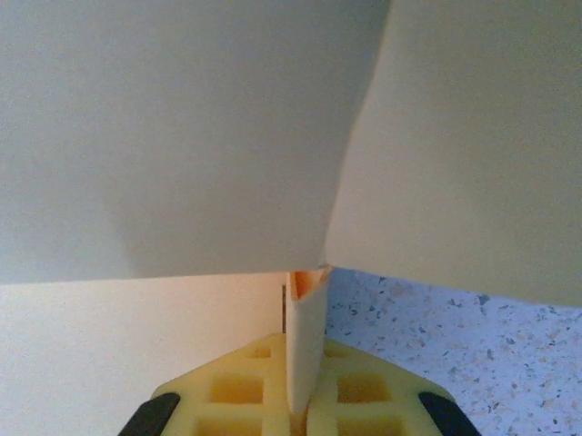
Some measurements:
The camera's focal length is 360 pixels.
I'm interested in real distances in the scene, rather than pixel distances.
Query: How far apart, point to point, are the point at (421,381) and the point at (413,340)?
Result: Roughly 1.7 inches.
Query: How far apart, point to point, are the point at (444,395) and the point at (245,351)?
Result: Roughly 1.6 inches.
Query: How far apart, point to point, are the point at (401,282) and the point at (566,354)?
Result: Roughly 2.5 inches.
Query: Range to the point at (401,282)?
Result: Roughly 4.0 inches.
